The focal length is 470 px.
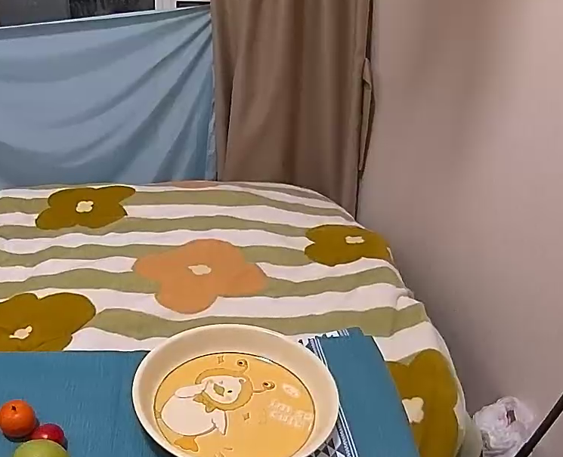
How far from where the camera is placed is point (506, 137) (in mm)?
939

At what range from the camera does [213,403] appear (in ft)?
1.422

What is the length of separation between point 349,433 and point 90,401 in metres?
0.268

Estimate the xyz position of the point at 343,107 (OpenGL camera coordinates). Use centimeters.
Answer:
(23.3, 43.3, -161.2)

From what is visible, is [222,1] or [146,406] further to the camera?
[222,1]

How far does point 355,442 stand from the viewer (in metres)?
0.419

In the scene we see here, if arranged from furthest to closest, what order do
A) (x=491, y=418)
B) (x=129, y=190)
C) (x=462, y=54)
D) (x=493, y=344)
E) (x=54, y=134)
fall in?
(x=54, y=134) → (x=129, y=190) → (x=462, y=54) → (x=493, y=344) → (x=491, y=418)

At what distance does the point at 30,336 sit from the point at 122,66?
3.658 ft

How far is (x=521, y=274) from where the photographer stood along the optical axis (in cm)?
90.1

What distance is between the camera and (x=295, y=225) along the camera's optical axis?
1.280m

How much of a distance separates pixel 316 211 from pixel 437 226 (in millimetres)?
369

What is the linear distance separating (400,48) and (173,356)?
1.222 metres

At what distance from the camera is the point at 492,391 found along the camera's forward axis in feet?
3.120

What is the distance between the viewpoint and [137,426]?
15.66 inches

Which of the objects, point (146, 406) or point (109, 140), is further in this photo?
point (109, 140)

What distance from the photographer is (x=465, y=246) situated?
1.099 m

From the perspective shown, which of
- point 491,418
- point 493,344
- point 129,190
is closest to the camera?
point 491,418

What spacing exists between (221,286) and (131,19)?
3.521 feet

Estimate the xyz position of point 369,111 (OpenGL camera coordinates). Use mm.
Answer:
(314, 407, -1547)

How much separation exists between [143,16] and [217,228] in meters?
0.862

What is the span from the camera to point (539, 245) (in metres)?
0.851

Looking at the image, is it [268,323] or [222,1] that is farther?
[222,1]

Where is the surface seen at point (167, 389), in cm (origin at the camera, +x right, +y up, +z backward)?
(-11.4, -16.3, -44.1)
